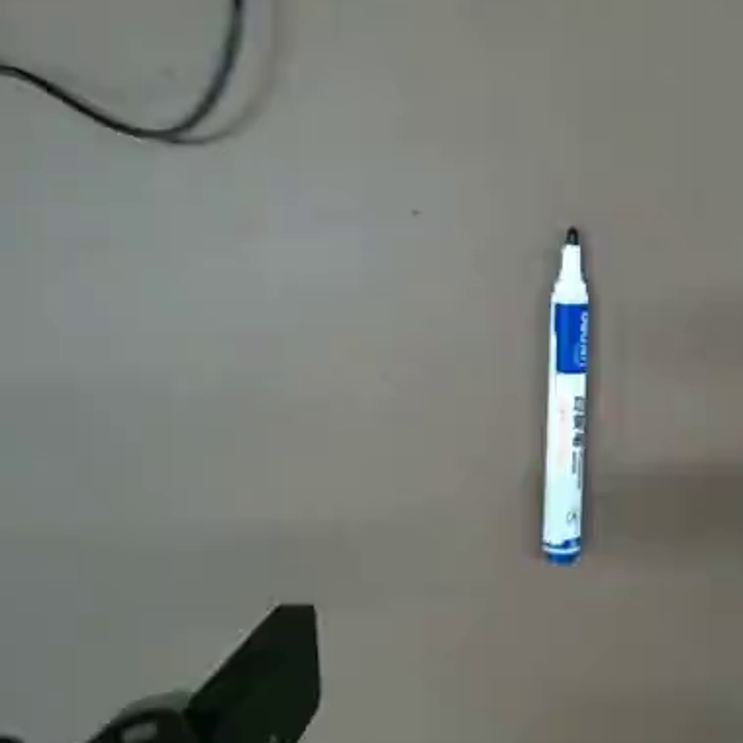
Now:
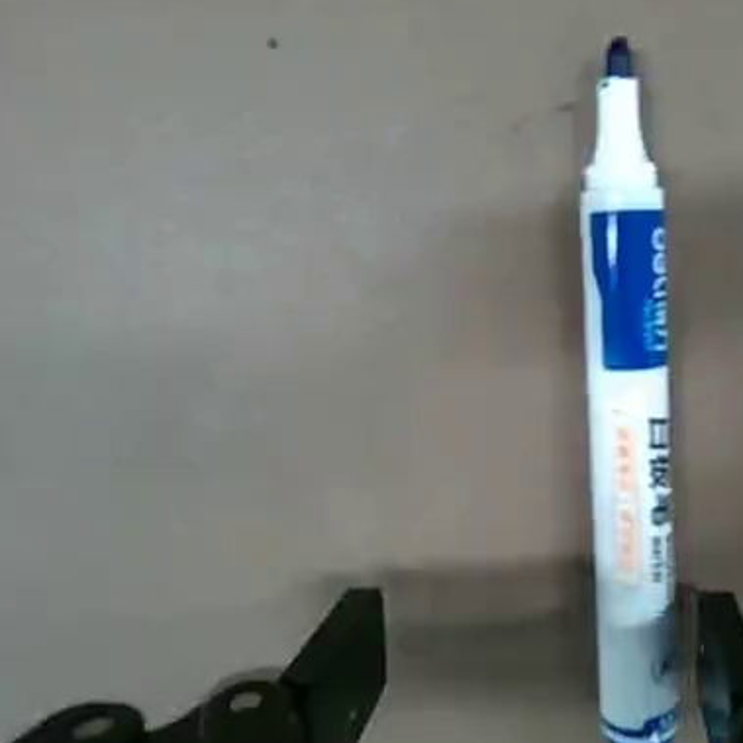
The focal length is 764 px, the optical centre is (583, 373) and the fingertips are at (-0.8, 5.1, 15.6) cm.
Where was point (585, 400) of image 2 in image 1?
[547, 393]
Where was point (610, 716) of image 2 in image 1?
[548, 540]
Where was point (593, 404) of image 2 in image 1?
[550, 394]
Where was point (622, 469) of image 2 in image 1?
[561, 420]
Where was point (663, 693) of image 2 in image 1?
[572, 529]
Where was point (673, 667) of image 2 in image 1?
[578, 517]
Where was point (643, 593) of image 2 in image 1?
[567, 480]
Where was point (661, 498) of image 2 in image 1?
[577, 434]
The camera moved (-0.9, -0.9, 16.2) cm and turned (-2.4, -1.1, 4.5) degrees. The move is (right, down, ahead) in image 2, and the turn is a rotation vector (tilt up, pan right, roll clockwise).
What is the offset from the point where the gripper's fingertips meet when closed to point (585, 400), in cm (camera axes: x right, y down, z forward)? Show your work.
Match in image 1: (547, 393)
Lens distortion: small
Corrected for the turn = (547, 393) rotated by (2.4, 1.1, -4.5) degrees = (562, 363)
Parallax in y = 363 - 400 = -37 px
Pixels from centre = 363 - 373 = -10 px
Depth = (focal length * move down - pixels from centre * move ahead) / parallax = (764 * (-0.9) - (-10) * 16.2) / (-37) = (-687.6 - (-162)) / (-37) = -525.6 / (-37) = 14.2 cm
Right of the camera = (x - centre x) * depth / focal length = (585 - 583) * 14.2 / 764 = 0.0 cm
Down from the camera = (y - centre y) * depth / focal length = (400 - 373) * 14.2 / 764 = 0.5 cm
From the fingertips = (right, down, depth) - fingertips = (0.0, 0.5, 14.2) - (-0.8, 5.1, 15.6) = (0.8, -4.6, -1.4) cm
Between the fingers? no
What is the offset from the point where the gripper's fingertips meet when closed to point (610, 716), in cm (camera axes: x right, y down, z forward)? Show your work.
Match in image 1: (548, 540)
Lens distortion: small
Corrected for the turn = (548, 540) rotated by (2.4, 1.1, -4.5) degrees = (575, 508)
Parallax in y = 508 - 716 = -208 px
Pixels from centre = 508 - 373 = 135 px
Depth = (focal length * move down - pixels from centre * move ahead) / parallax = (764 * (-0.9) - 135 * 16.2) / (-208) = (-687.6 - 2187) / (-208) = -2874.6 / (-208) = 13.8 cm
Right of the camera = (x - centre x) * depth / focal length = (610 - 583) * 13.8 / 764 = 0.5 cm
Down from the camera = (y - centre y) * depth / focal length = (716 - 373) * 13.8 / 764 = 6.2 cm
From the fingertips = (right, down, depth) - fingertips = (0.5, 6.2, 13.8) - (-0.8, 5.1, 15.6) = (1.3, 1.1, -1.8) cm
Between the fingers? yes
